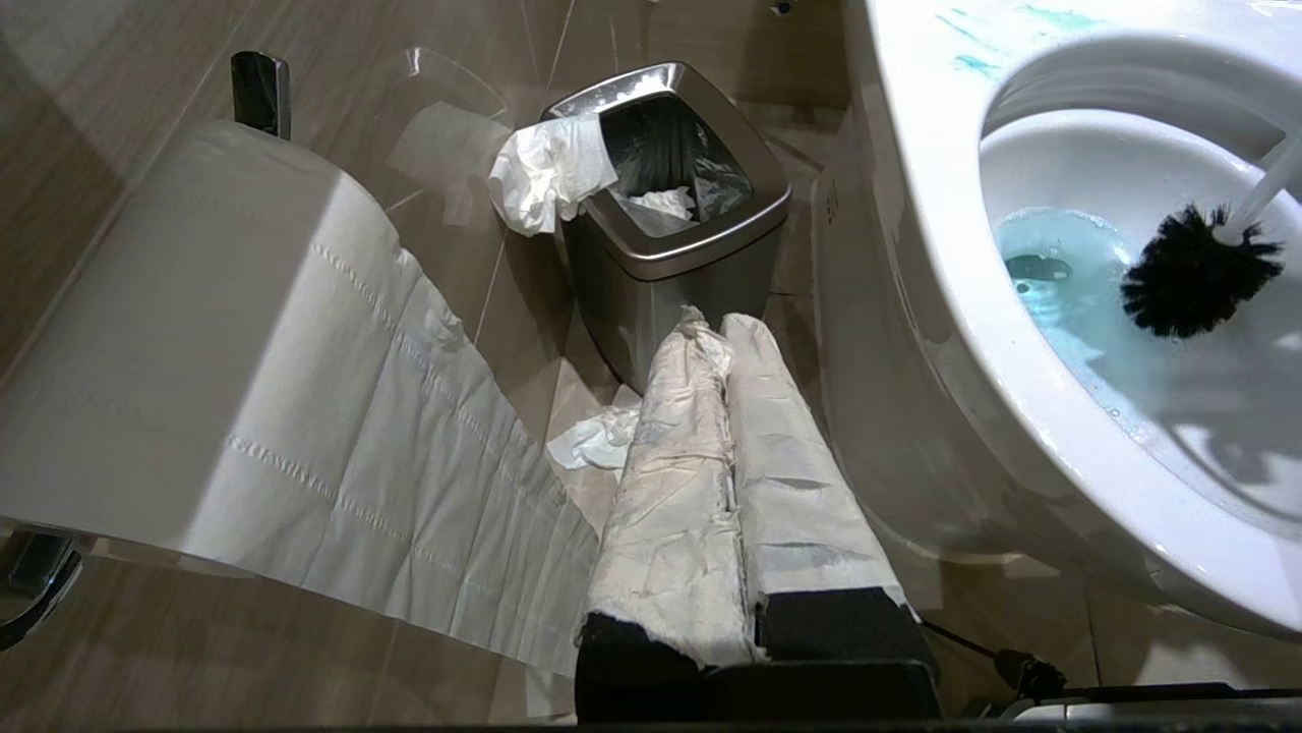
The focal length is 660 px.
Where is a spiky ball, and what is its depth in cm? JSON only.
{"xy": [1195, 269], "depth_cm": 50.2}
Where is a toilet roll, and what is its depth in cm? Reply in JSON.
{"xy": [203, 335], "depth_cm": 14.9}
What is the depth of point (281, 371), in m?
0.159
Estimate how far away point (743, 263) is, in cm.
61.0
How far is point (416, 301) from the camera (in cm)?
21.4
